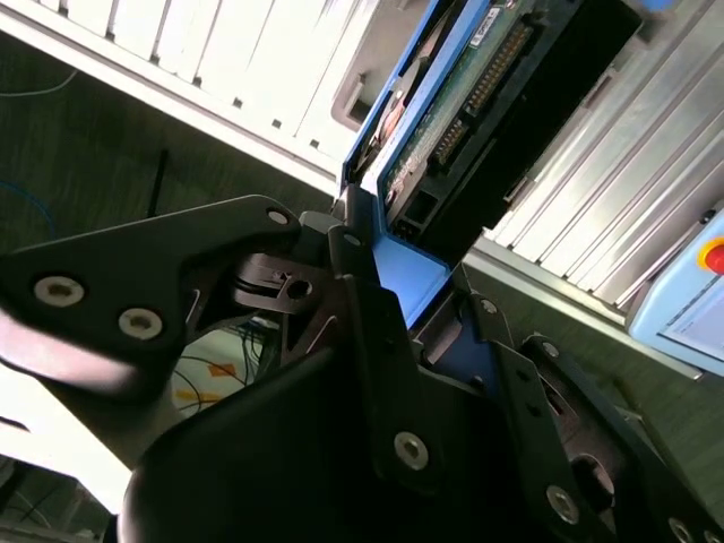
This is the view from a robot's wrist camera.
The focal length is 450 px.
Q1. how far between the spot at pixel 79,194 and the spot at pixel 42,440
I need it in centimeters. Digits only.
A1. 151.0

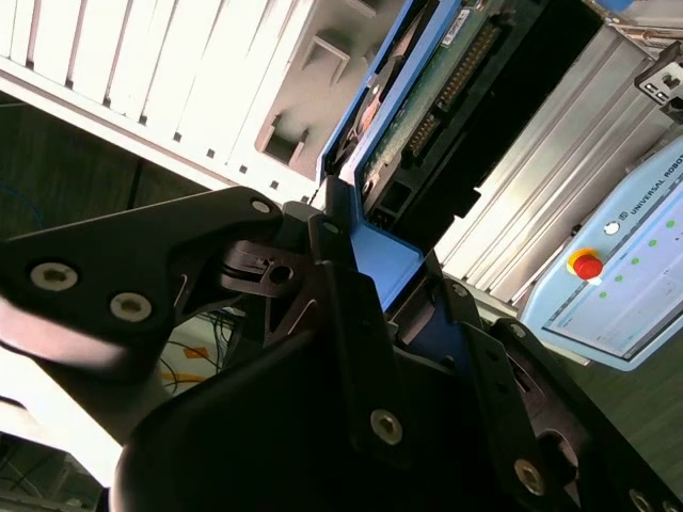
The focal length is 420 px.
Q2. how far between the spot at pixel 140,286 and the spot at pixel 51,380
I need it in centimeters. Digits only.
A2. 1.9

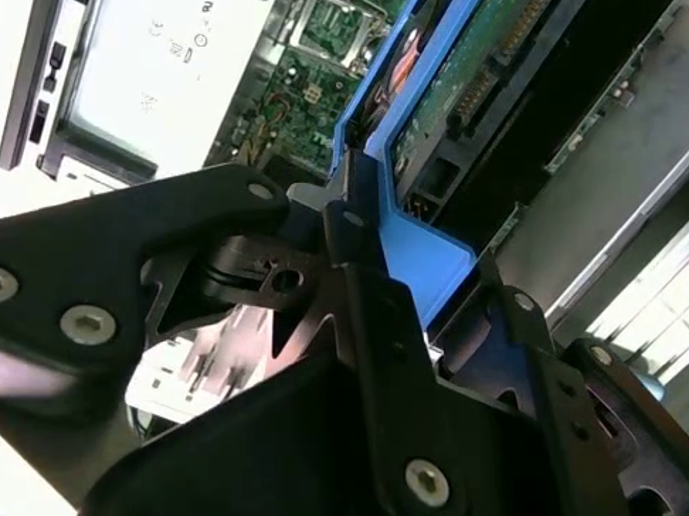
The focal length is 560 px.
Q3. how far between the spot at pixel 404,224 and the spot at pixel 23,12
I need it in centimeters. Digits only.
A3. 24.9

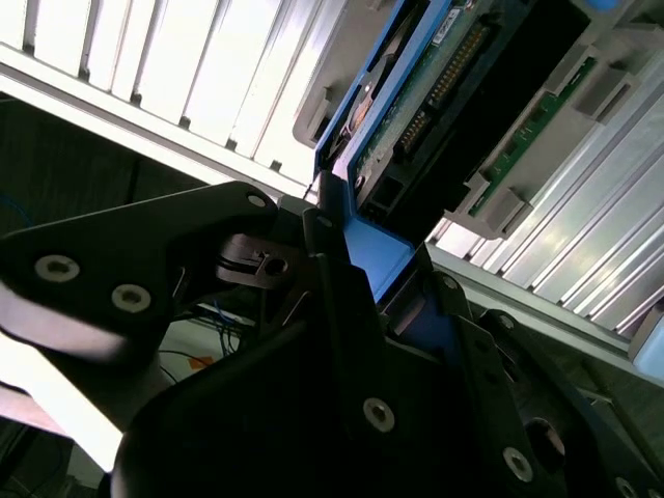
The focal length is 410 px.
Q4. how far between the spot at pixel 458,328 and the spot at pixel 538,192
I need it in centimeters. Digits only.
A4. 30.7

